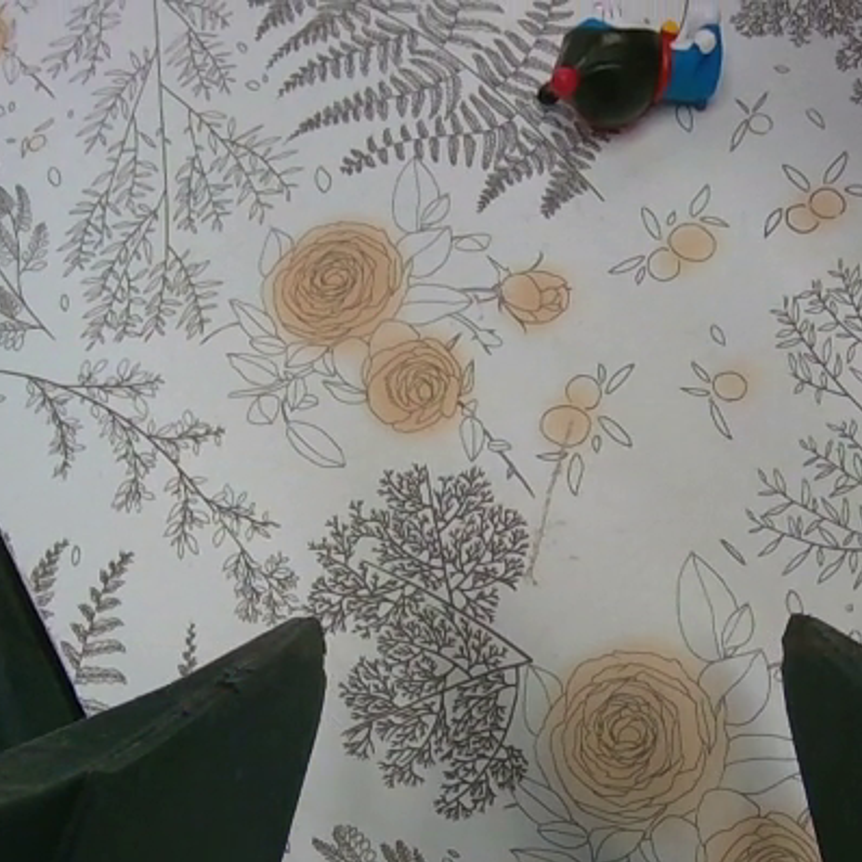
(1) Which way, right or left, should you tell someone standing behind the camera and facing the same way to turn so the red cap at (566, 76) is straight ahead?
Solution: Right.
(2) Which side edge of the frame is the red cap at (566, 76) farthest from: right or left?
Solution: Left.
